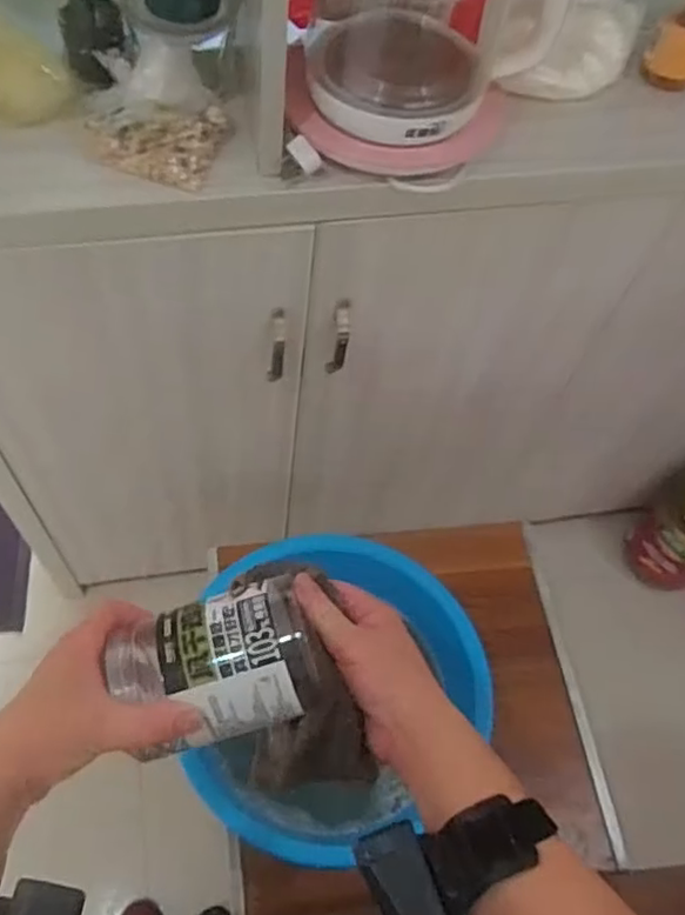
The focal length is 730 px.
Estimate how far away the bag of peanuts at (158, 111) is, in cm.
61.2
